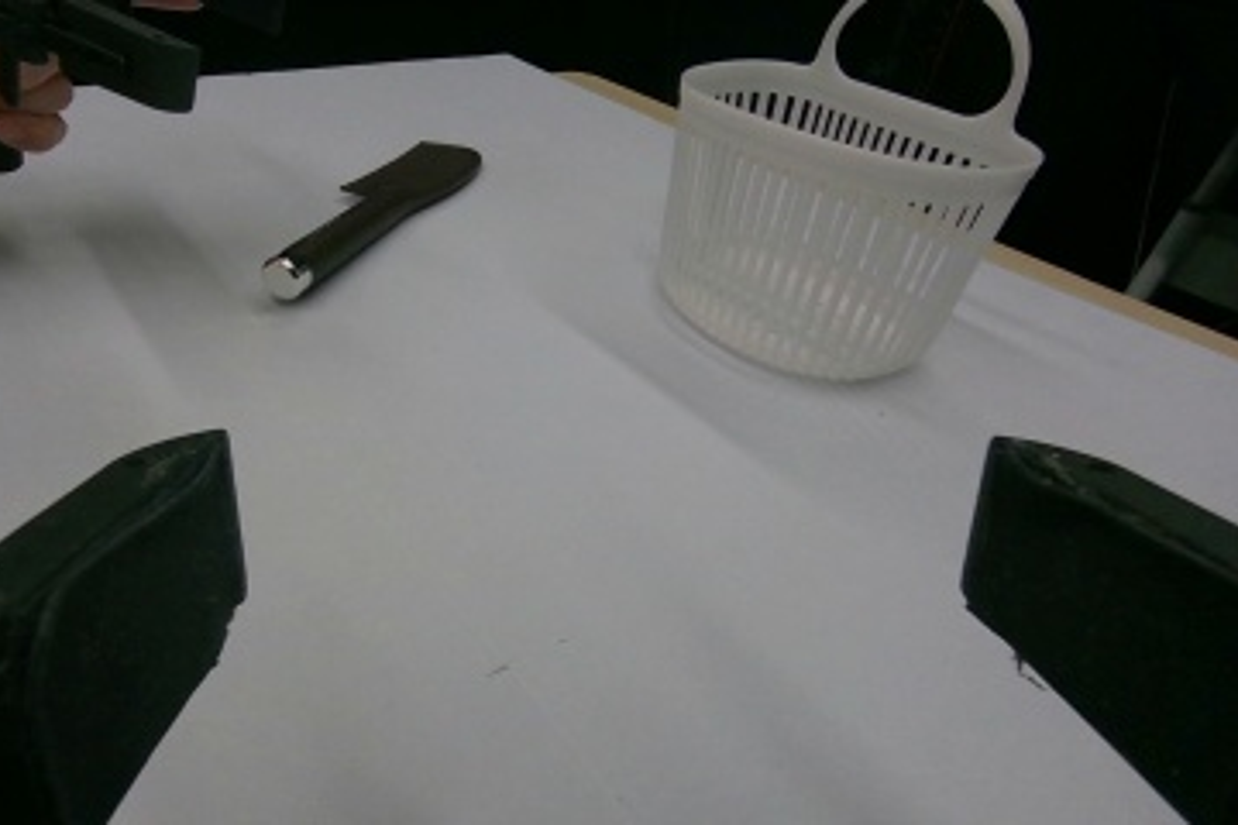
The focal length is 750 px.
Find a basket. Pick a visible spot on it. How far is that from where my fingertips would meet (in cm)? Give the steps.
Where the fingertips would meet: at (598, 455), depth ~ 11.2 cm
Basket: at (840, 197), depth ~ 25.8 cm
Forward = object depth - fingertip depth = 25.8 - 11.2 = 14.6 cm
Right of the fingertips ~ 9.6 cm
Down from the fingertips ~ -8.1 cm
Distance = sqrt(forward**2 + right**2 + down**2) = sqrt(14.6**2 + 9.6**2 + (-8.1)**2) = 19.3 cm
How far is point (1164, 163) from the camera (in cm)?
150.3
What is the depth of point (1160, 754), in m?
0.065
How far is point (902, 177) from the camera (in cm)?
24.7
